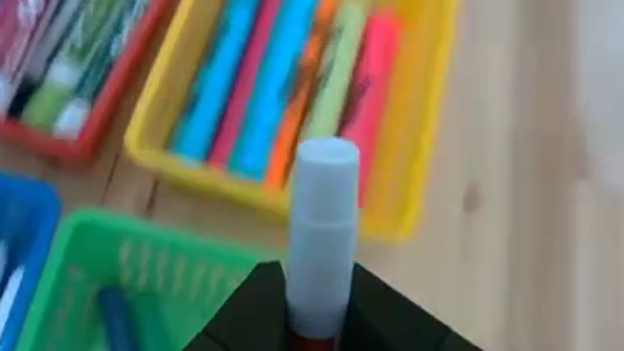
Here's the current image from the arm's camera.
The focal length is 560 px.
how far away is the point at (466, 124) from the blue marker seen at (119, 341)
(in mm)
207
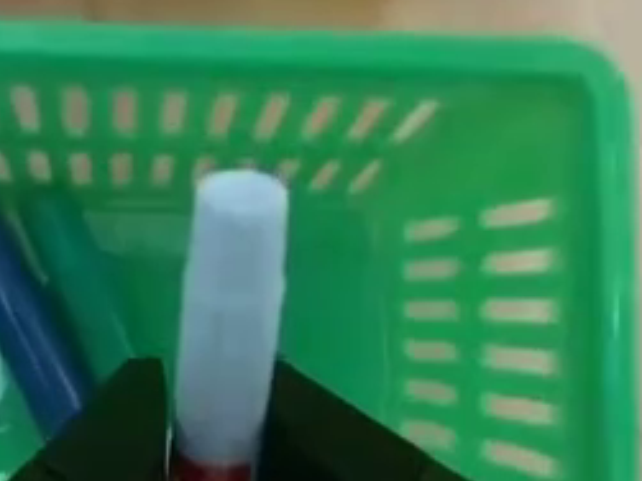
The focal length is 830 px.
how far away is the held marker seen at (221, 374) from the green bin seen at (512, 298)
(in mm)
58
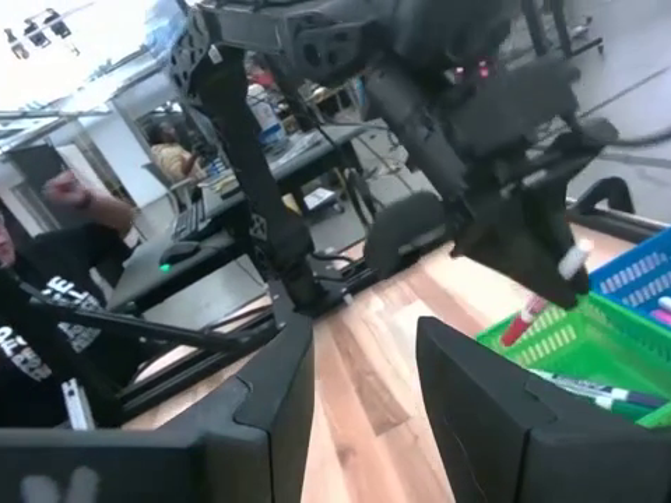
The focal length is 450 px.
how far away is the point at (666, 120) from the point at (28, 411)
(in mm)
3108
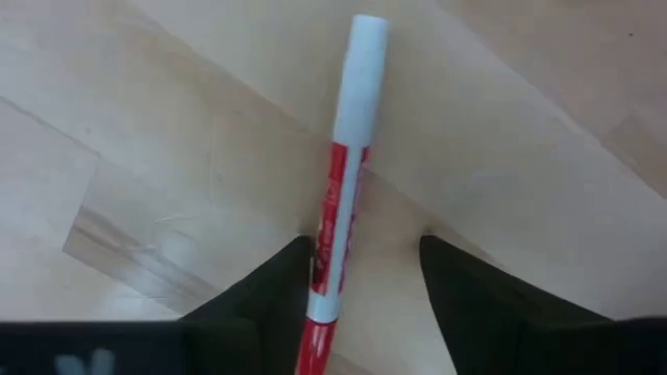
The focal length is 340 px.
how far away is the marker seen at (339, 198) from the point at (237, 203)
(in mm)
31
